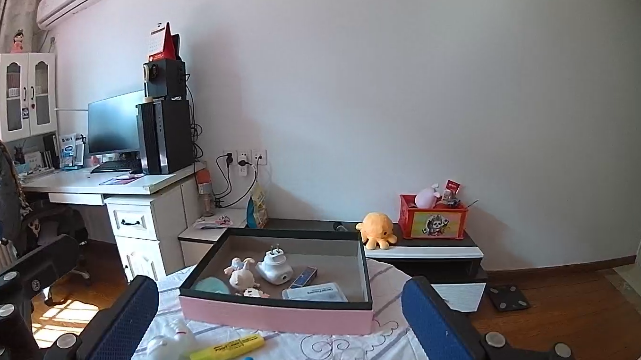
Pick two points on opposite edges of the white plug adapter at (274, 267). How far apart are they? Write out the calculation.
Actual span ≈ 5.3 cm
Opposite edges: (260, 274), (287, 261)
Span in the image = √((287 - 260)² + (274 - 261)²) = 30 px
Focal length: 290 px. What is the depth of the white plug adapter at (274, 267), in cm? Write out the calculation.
Depth = focal length × actual span / span in the image = 290 × 5.3 / 30 = 51.2 cm
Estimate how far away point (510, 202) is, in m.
1.322
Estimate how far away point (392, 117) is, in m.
1.378
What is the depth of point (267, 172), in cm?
160.1
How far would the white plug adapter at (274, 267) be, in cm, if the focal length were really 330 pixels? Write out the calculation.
Depth = focal length × actual span / span in the image = 330 × 5.3 / 30 = 58.3 cm
